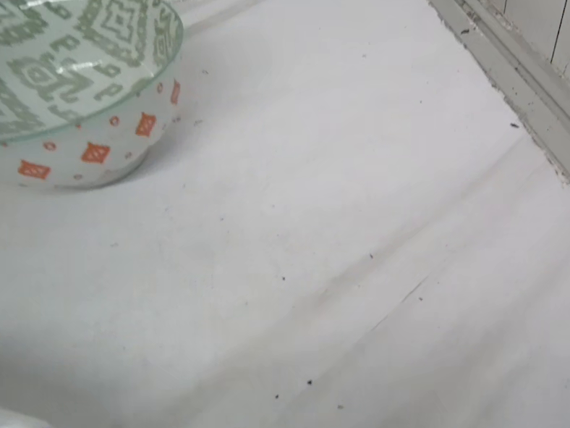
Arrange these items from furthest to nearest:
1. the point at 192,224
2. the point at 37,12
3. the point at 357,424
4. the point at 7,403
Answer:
the point at 37,12
the point at 192,224
the point at 7,403
the point at 357,424

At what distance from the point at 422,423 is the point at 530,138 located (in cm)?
16.8

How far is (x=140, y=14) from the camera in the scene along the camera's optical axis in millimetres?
294

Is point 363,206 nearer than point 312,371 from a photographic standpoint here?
No

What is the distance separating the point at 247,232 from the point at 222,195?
0.092 ft

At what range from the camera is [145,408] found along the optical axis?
0.634 feet

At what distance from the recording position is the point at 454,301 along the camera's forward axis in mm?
195

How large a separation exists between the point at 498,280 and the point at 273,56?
216 mm

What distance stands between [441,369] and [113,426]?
0.386ft

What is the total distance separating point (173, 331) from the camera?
213mm

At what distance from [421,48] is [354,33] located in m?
0.051

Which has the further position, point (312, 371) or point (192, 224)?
point (192, 224)

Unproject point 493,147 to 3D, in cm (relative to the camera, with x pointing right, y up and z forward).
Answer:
(11.5, 3.5, 25.2)

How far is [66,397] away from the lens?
203 millimetres

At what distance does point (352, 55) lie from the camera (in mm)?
332

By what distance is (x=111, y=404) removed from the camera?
197 mm

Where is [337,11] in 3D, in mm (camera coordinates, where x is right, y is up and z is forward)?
(42, 143, 374)

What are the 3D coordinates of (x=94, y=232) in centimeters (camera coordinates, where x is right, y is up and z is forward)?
(-8.3, -0.8, 25.8)

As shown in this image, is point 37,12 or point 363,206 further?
point 37,12

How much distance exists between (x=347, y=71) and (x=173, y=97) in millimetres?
117

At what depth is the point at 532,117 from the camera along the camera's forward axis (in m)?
0.282

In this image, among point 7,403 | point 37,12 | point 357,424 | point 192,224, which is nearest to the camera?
point 357,424

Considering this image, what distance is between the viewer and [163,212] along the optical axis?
0.259 metres
